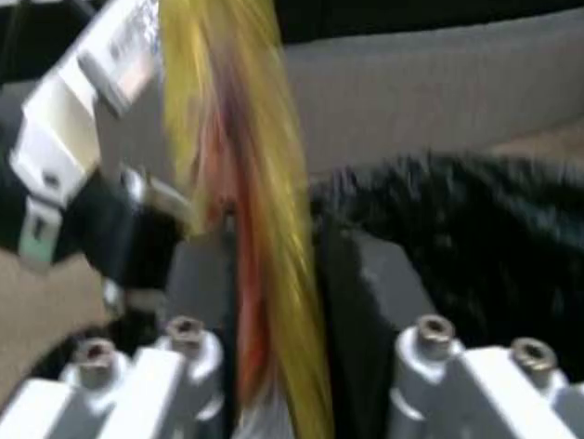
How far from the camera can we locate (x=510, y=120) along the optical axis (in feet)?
3.028

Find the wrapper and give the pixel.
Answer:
[262, 212]

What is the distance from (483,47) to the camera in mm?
809

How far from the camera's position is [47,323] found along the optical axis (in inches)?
23.39

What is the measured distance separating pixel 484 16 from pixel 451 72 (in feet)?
0.309

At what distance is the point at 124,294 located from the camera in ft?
0.579

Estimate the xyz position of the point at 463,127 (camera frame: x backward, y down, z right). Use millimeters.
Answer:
(-881, -126, 315)

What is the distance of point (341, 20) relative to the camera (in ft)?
2.316

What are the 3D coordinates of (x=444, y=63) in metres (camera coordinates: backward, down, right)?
(-0.791, -0.194, 0.251)

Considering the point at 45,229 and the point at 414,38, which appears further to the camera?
the point at 414,38

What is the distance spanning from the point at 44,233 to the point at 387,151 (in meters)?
0.727

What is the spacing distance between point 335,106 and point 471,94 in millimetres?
266

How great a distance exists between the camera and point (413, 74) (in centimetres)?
78.0

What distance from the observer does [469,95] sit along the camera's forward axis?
33.24 inches

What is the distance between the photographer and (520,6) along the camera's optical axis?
0.841 metres

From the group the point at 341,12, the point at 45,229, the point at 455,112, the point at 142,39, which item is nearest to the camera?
the point at 45,229

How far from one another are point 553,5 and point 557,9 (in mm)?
15

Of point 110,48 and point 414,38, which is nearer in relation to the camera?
point 110,48
